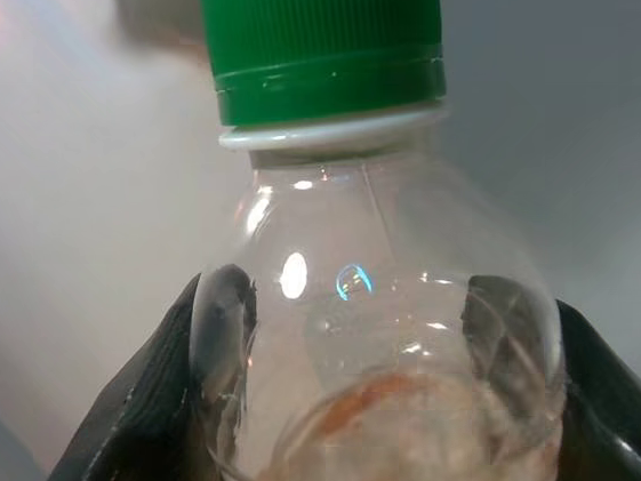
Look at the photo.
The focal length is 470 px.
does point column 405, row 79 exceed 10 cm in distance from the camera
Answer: No
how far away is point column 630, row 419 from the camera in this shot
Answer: Approx. 6.1 cm
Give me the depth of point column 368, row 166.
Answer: Approx. 6.5 cm
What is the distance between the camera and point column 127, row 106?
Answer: Approx. 12.2 cm
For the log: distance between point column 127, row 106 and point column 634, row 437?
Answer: Approx. 12.6 cm
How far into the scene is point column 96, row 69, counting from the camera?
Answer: Approx. 12.1 cm
